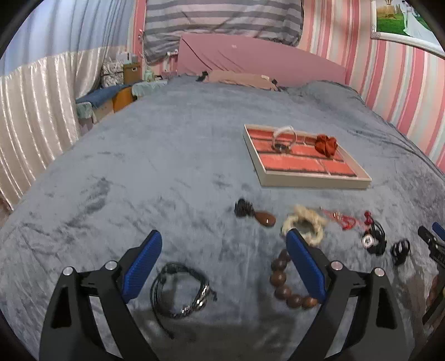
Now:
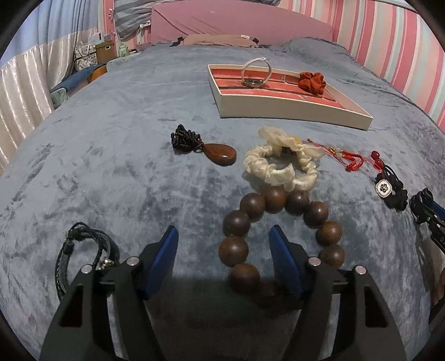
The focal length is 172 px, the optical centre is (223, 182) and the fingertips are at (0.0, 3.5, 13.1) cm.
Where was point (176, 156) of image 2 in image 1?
[237, 219]
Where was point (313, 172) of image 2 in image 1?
[321, 235]
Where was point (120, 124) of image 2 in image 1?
[181, 179]
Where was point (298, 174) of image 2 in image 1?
[312, 236]
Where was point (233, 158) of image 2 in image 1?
[273, 223]
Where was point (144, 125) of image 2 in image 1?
[204, 185]
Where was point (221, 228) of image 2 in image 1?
[270, 266]
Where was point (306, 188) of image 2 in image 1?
[316, 244]
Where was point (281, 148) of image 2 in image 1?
[304, 220]
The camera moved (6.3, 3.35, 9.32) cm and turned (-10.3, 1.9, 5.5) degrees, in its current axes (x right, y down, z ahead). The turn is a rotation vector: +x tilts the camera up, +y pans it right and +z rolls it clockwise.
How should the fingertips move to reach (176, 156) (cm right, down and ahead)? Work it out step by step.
In image 1: (237, 219)
Lens distortion: small
Without the rotation = (237, 219) rotated by (10.3, -1.9, -5.5) degrees = (233, 186)
Parallax in x = 233 - 176 = 57 px
Pixels from centre = 233 - 223 = 10 px
Depth = (focal length · move right - pixels from centre · move ahead) / parallax = (172 · 6.3 - 10 · 9.32) / 57 = (1083.6 - 93.2) / 57 = 990.4 / 57 = 17.4 cm
Right of the camera = (x - centre x) · depth / focal length = (176 - 223) · 17.4 / 172 = -4.8 cm
Down from the camera = (y - centre y) · depth / focal length = (156 - 182) · 17.4 / 172 = -2.6 cm
From the fingertips = (right, down, depth) - fingertips = (-4.8, -2.6, 17.4) - (0.0, 3.5, 13.1) = (-4.8, -6.1, 4.3) cm
Between the fingers? no
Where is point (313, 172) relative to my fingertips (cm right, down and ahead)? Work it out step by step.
In image 1: (321, 235)
Lens distortion: too large to triangulate
Depth by eye ≈ 14.3 cm
Right of the camera ≈ 8.3 cm
Down from the camera ≈ -0.9 cm
From the fingertips = (right, down, depth) - fingertips = (8.3, -0.9, 14.3) - (0.0, 3.5, 13.1) = (8.3, -4.4, 1.2) cm
Between the fingers? no
